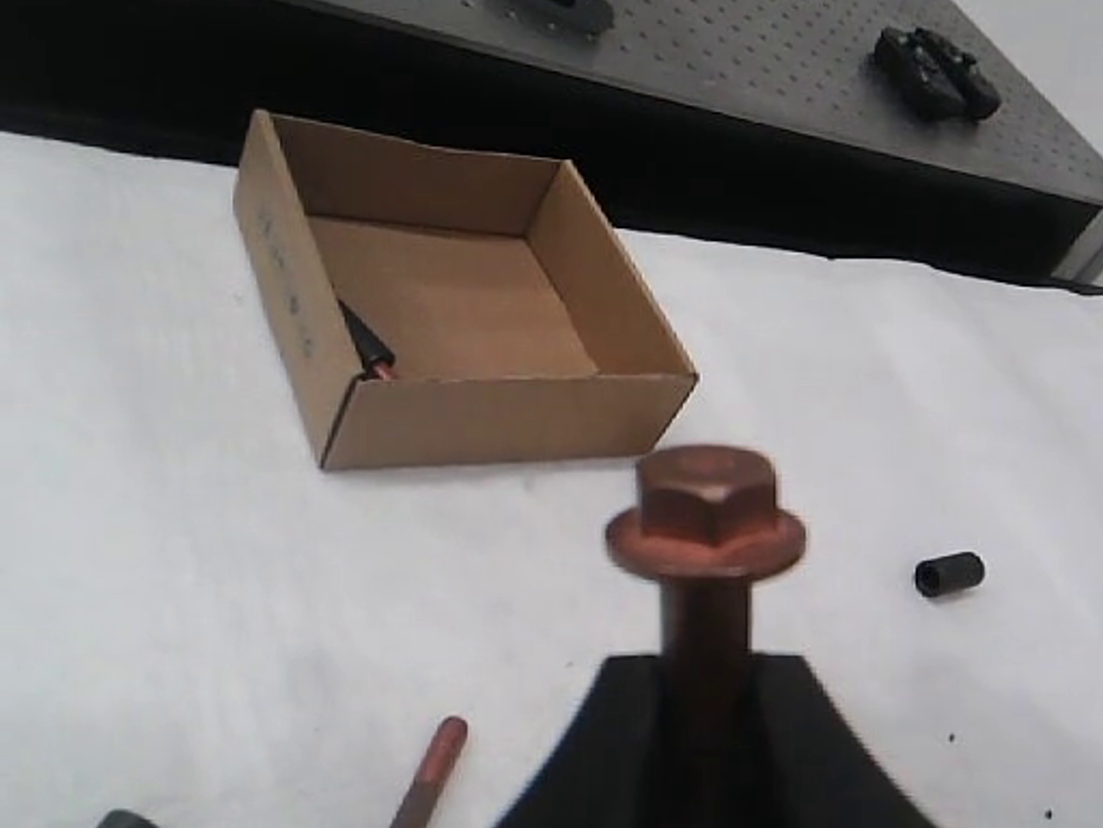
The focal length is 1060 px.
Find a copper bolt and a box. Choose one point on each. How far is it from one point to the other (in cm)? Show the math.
Copper bolt: pixel (705, 537), depth ≈ 9.9 cm
Box: pixel (464, 415), depth ≈ 39.9 cm
Gap across the image ≈ 8.9 cm
Depth gap = 39.9 - 9.9 = 30.0 cm
Distance = sqrt(gap across the image^2 + depth gap^2) = sqrt(8.9^2 + 30.0^2) = 31.3 cm
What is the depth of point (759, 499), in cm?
10.0
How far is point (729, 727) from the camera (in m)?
0.10
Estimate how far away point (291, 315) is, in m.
0.40
